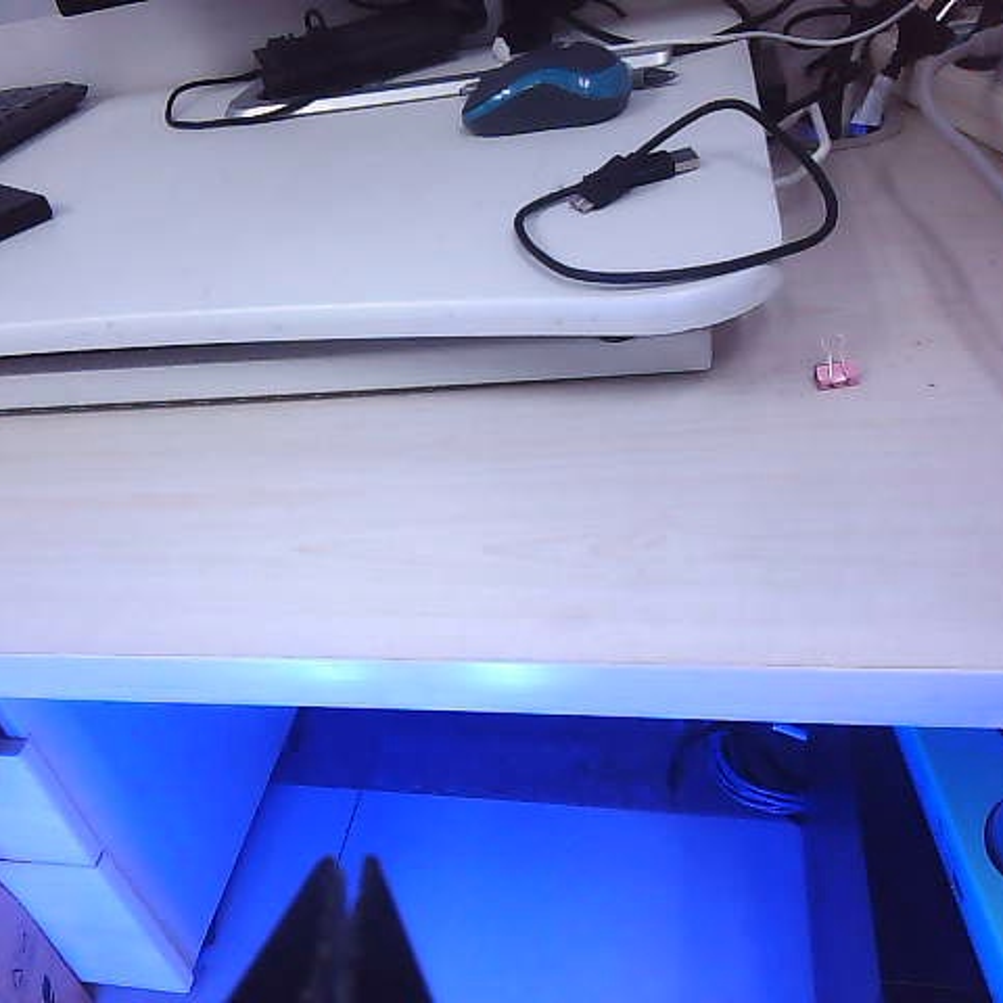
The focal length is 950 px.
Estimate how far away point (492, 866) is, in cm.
106.3
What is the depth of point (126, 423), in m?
0.478
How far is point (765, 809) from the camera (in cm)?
105.3
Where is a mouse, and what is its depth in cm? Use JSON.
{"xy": [565, 84], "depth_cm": 51.3}
